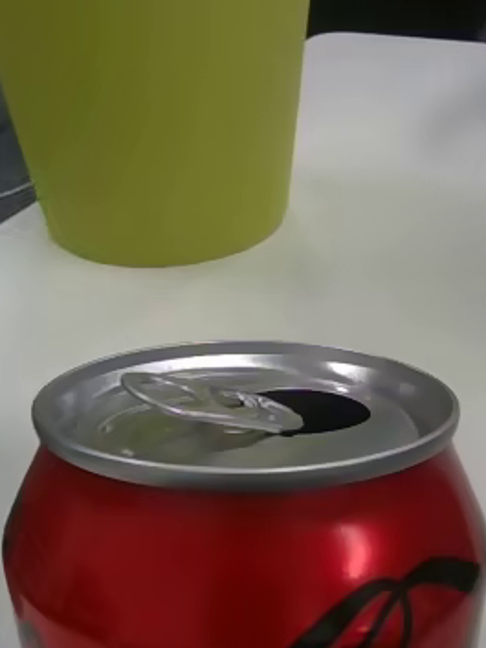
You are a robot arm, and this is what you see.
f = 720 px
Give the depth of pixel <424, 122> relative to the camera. It's about 641 millimetres away.
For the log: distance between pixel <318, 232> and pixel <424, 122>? Straight line: 236 millimetres.
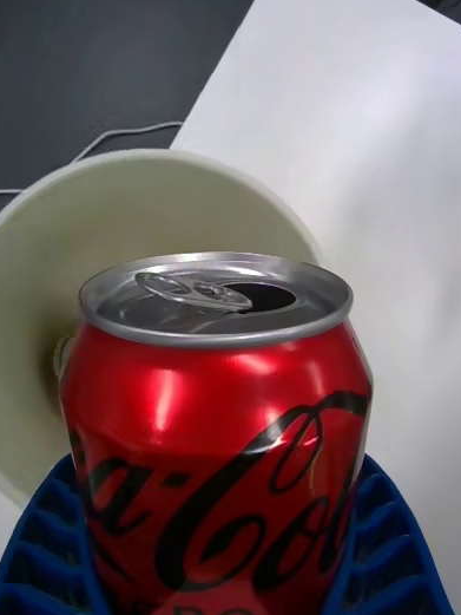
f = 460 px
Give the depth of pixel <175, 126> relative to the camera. It's about 1370 millimetres away.
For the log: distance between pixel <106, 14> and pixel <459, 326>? Straight line: 1445 millimetres.
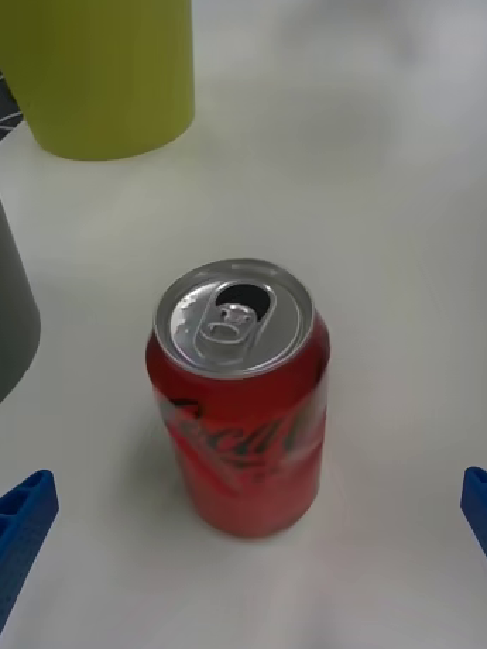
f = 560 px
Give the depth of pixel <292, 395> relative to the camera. It's about 181 millimetres away.
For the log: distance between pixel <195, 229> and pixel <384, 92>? Straight line: 279 millimetres.
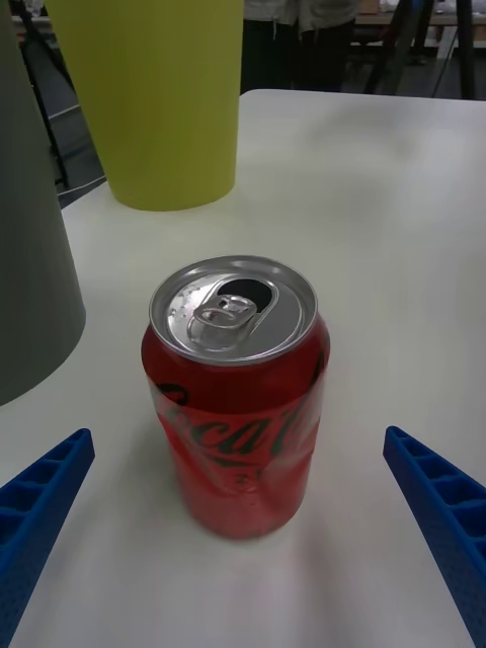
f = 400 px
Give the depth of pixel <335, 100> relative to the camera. It's about 821 millimetres away.
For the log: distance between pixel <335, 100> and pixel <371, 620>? Straight line: 894 millimetres.
